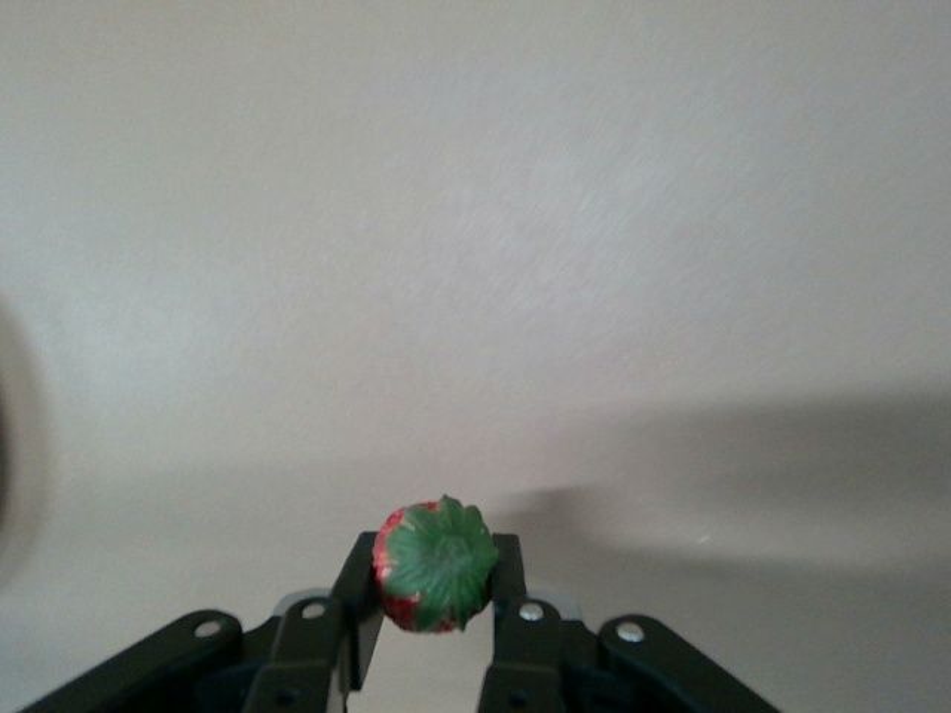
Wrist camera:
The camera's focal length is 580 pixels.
Judging by the image, how wide do you think the strawberry is? A rough figure will do. Answer: about 0.03m
What's the depth to the strawberry? A rough figure will do. Answer: about 0.13m
